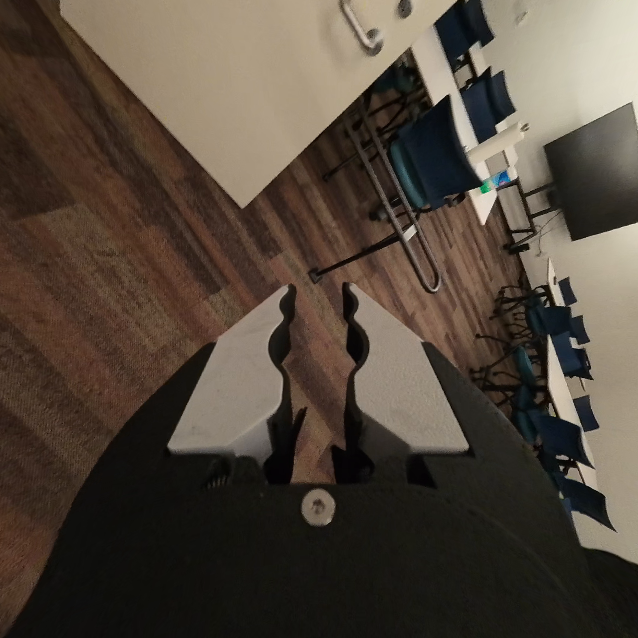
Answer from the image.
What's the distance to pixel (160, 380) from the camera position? It's roughly 1054 millimeters from the lens.
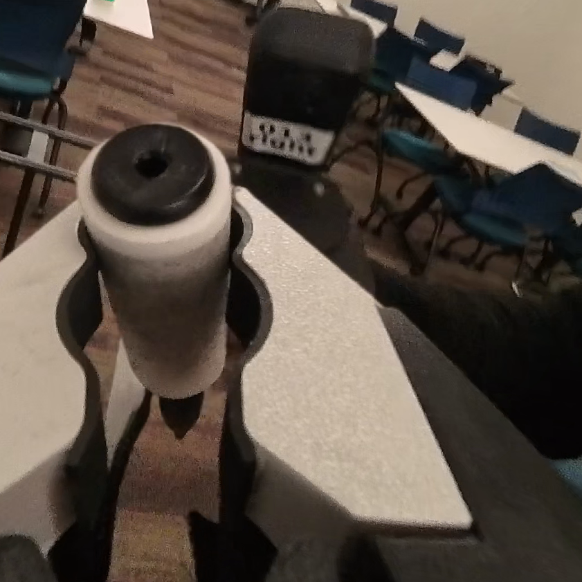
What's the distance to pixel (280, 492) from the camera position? It's roughly 71 millimeters from the lens.
